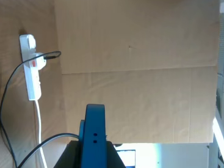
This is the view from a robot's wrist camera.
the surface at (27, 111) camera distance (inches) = 23.6
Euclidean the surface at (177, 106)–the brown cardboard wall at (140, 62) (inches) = 11.6
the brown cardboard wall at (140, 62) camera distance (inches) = 39.1
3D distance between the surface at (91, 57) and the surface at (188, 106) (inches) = 21.4
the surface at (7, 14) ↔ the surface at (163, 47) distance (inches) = 27.6
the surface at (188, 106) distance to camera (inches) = 40.8
